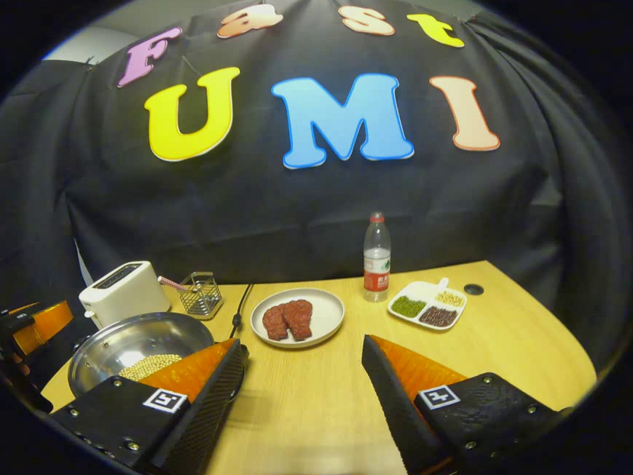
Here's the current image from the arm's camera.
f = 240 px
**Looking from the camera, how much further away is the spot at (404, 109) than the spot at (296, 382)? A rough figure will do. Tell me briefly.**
Just about 199 mm.

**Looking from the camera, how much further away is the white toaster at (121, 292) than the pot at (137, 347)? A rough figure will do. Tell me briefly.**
Just about 79 mm.

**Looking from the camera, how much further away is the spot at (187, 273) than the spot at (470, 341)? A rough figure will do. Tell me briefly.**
Just about 351 mm.

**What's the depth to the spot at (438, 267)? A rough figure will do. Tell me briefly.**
Somewhere near 632 mm.

